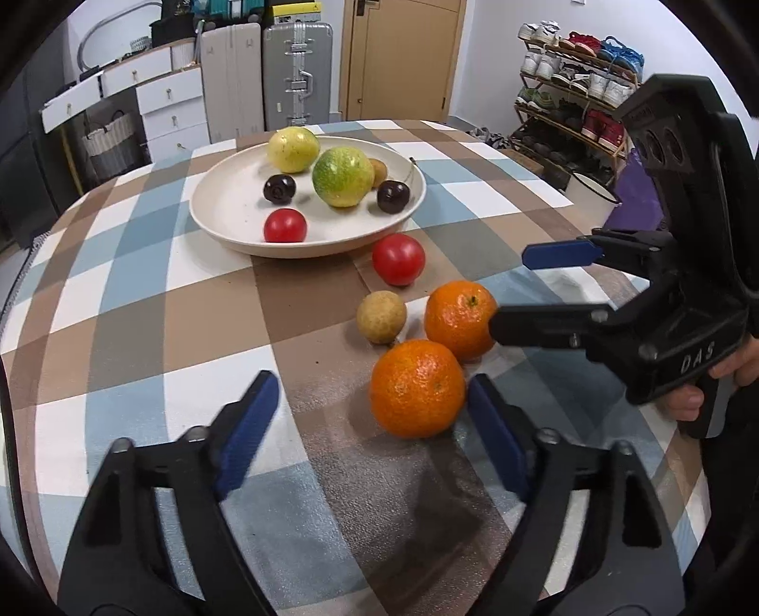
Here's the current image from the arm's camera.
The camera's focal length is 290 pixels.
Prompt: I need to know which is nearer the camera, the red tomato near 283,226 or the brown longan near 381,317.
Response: The brown longan.

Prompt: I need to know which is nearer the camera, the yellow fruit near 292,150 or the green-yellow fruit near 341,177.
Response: The green-yellow fruit.

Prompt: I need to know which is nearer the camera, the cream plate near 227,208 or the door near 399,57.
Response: The cream plate.

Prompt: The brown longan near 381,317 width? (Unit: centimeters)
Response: 2.4cm.

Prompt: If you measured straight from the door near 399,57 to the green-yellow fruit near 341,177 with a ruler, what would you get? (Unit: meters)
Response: 2.119m.

